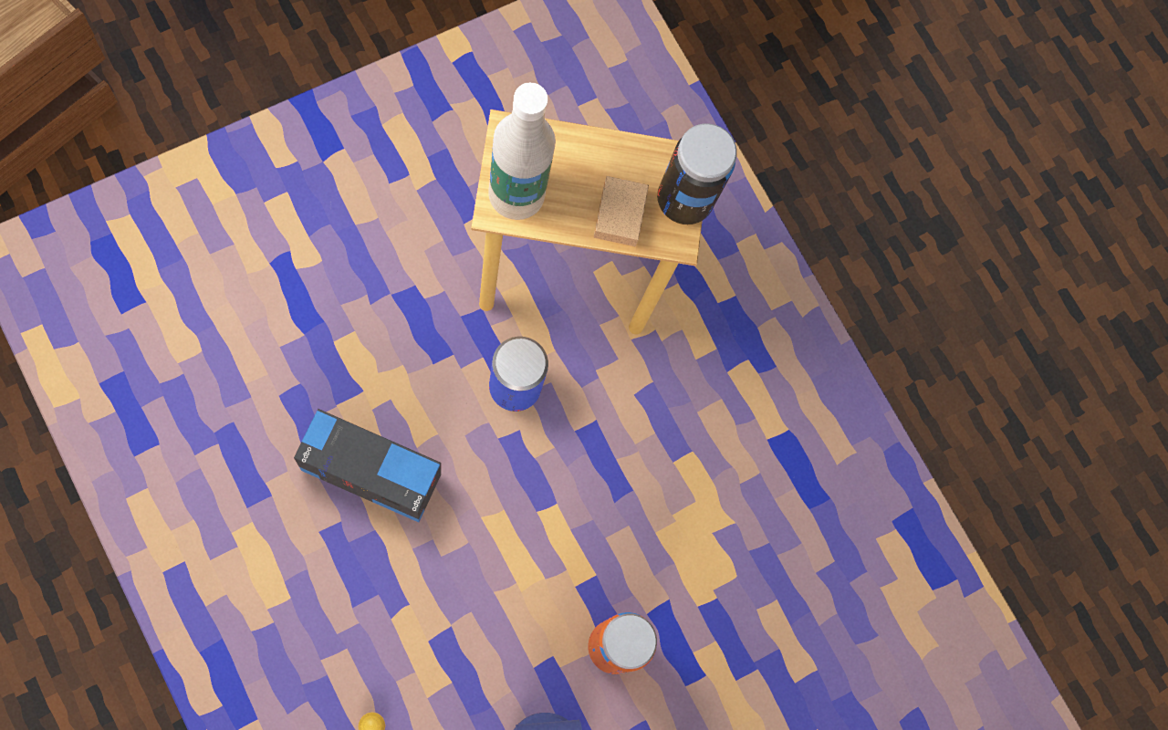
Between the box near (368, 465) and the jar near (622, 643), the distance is 0.4 m.
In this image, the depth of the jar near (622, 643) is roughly 1.5 m.
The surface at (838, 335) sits 1.8 m from the camera.
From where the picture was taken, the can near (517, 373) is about 1.6 m away.
